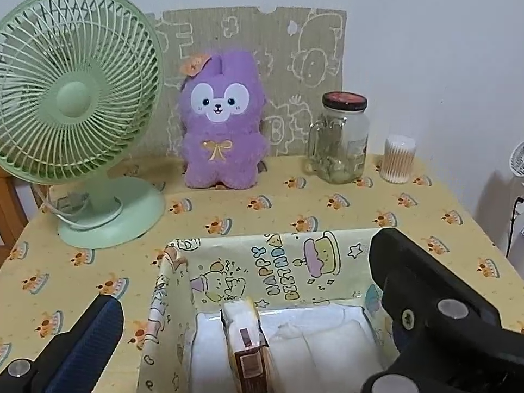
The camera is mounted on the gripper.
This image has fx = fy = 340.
The photo places the cotton swab tub at a depth of 53 centimetres.
The estimated distance from the green desk fan at (68, 106) to the purple plush bunny at (223, 123) is 26 centimetres.
Of the purple plush bunny and the green desk fan, the lower depth value goes to the green desk fan.
The real width of the purple plush bunny is roughly 13 centimetres.
